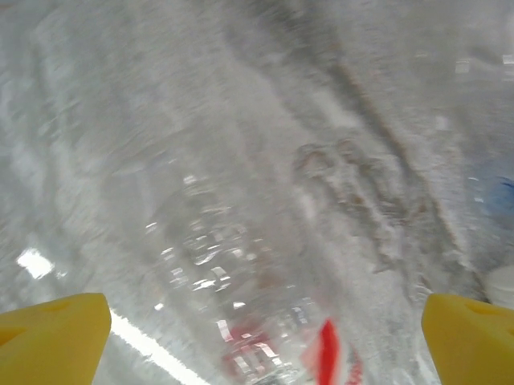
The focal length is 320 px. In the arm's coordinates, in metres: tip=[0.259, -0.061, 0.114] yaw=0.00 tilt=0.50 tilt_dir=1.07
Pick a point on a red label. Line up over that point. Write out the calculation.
Red label: at (328, 353)
Spot straight below the gripper: (222, 248)
Error right in the image ≈ 0.049 m
Error up in the image ≈ -0.049 m
Image right, in the arm's axes = (cos(yaw), sin(yaw)) = (cos(0.00), sin(0.00)) = (1.000, 0.000)
Image up, in the arm's axes = (-sin(yaw), cos(yaw)) = (0.000, 1.000)
Move = error right * image right + error up * image up = 0.049 * (1.000, 0.000) + (-0.049) * (0.000, 1.000) = (0.049, -0.049) m
New position = tip + move = (0.259, -0.061) + (0.049, -0.049) = (0.308, -0.110) m
Length of the move = sqrt(0.049^2 + (-0.049)^2) = 0.069 m
Lined up before the move (within 0.02 m)? 0.069 >= 0.02, so no
